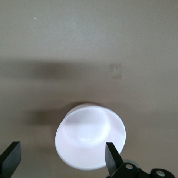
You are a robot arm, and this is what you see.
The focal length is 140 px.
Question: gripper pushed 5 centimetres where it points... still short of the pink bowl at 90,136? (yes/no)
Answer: yes

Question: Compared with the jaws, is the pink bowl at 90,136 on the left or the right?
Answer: right

